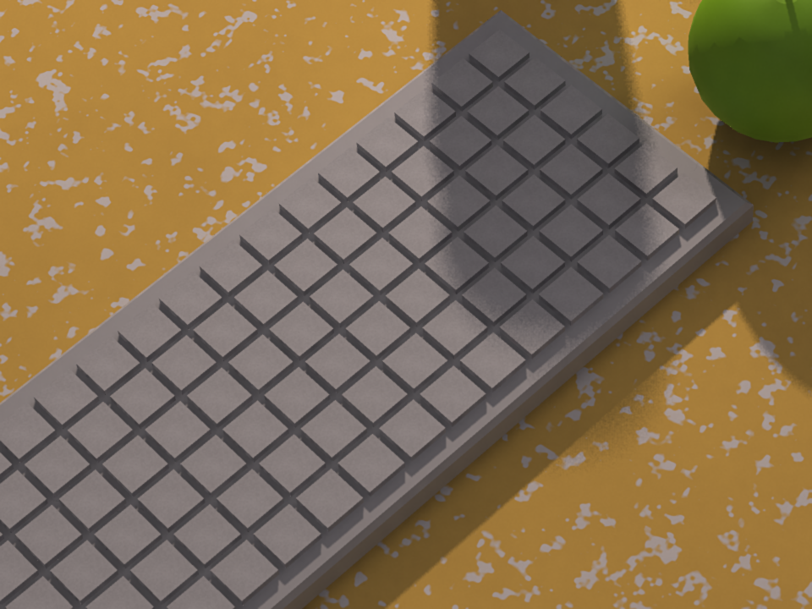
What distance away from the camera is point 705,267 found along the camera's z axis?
917 millimetres

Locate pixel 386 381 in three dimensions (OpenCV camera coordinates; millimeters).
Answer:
(-7, 27, 881)

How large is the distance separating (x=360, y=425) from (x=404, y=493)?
0.096 ft

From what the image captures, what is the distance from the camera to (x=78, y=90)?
0.982 metres

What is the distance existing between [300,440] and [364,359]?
3.7 cm

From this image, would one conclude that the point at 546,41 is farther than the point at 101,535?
Yes

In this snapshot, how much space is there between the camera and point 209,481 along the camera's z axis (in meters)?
0.865

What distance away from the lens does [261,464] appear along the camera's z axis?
0.867m

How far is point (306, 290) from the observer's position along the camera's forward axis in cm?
90.5

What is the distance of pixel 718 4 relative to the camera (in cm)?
91.2

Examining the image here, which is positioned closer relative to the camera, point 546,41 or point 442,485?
point 442,485

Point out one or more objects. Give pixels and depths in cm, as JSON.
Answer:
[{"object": "keyboard", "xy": [349, 340], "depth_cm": 89.5}]

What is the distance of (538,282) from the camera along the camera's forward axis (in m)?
0.899

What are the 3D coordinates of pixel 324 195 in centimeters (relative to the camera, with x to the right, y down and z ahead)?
(-2.9, -3.9, 92.6)

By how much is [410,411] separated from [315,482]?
4.2cm

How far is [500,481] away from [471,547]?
2.7 cm

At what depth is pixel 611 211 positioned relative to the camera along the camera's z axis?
2.994ft
